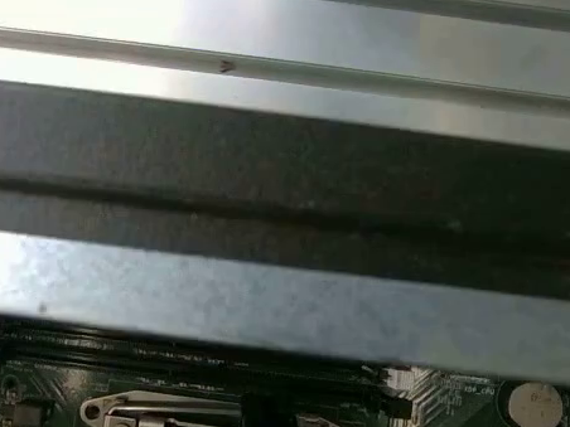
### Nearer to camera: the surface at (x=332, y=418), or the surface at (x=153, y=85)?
the surface at (x=332, y=418)

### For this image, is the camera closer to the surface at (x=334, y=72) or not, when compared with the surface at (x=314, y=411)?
no

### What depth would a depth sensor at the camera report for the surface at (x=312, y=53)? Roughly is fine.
around 222 millimeters

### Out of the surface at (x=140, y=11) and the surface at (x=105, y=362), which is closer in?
the surface at (x=105, y=362)

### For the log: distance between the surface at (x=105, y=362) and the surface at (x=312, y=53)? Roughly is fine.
around 154 millimeters

